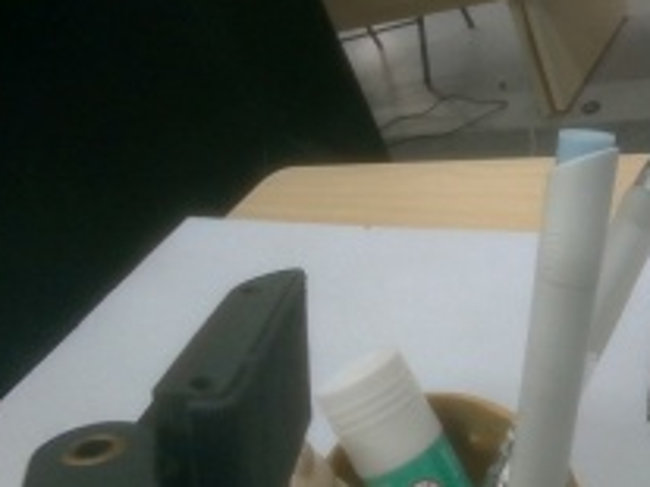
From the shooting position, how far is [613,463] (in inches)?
9.10

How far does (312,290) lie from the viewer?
16.17 inches

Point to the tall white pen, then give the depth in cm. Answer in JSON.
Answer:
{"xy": [557, 369], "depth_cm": 13.1}

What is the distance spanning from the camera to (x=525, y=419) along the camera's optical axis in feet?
0.453

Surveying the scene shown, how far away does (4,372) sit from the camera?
1.118 m

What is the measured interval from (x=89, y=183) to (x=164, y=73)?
0.255 metres

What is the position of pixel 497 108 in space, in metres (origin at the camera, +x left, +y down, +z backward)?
(-0.492, -0.382, -1.907)

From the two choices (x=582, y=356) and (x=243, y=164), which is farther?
(x=243, y=164)

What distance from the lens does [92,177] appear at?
122.6cm

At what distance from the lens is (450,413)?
7.38 inches

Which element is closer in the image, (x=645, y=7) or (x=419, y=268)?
(x=419, y=268)

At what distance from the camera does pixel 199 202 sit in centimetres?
134.3

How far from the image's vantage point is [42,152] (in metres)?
1.178

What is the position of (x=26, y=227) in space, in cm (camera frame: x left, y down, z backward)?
(46.5, -2.3, -115.3)

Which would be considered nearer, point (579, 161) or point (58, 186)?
point (579, 161)

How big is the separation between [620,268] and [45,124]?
1.171m

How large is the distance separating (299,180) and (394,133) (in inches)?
60.05

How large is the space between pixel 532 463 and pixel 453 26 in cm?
255.8
